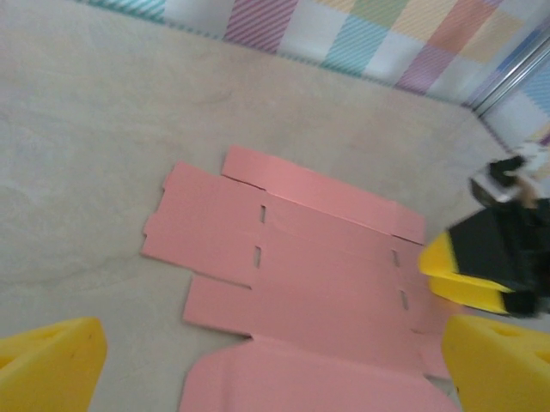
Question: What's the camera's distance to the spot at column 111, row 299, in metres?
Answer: approximately 0.212 metres

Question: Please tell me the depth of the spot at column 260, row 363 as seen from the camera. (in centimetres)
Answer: approximately 22.5 centimetres

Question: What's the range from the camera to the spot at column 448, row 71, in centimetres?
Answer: approximately 66.3 centimetres

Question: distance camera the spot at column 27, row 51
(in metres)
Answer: approximately 0.310 metres

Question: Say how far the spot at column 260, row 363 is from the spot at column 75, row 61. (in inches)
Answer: approximately 12.8 inches

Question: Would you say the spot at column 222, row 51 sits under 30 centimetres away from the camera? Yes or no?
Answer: no

